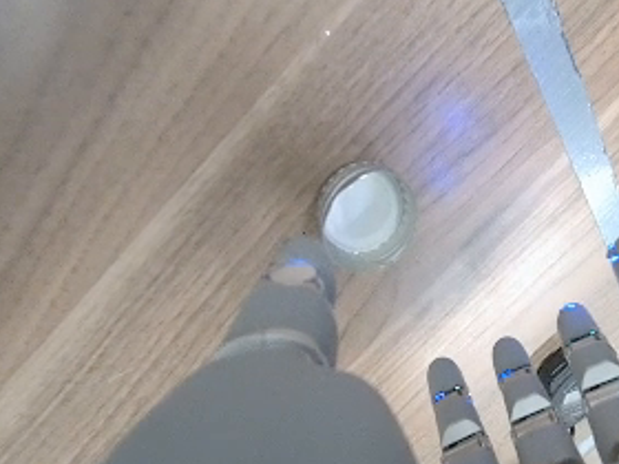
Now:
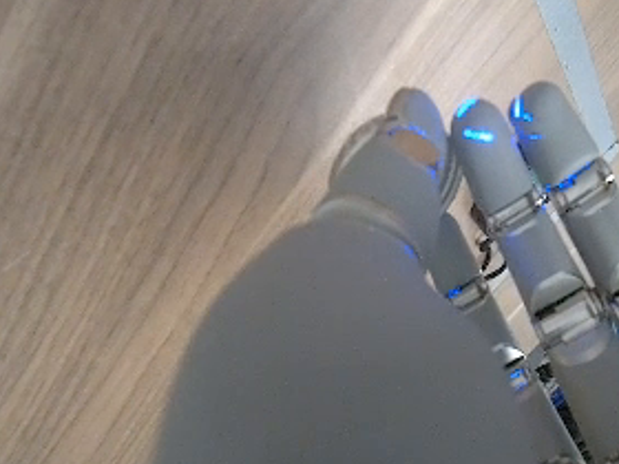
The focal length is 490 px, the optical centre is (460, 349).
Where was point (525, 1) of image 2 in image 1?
[588, 221]
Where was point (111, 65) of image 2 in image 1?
[243, 229]
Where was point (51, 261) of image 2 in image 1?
[147, 380]
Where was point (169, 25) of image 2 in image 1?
[293, 206]
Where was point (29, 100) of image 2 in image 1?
[175, 247]
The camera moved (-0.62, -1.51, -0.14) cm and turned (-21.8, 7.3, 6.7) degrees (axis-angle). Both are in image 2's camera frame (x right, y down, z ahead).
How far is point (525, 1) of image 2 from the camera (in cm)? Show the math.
In image 1: (588, 221)
Lens distortion: small, but non-square pixels can throw off triangulation
Estimated depth ≈ 22.9 cm
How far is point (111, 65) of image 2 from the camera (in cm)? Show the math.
In image 1: (243, 229)
Lens distortion: small, but non-square pixels can throw off triangulation
Estimated depth ≈ 14.6 cm
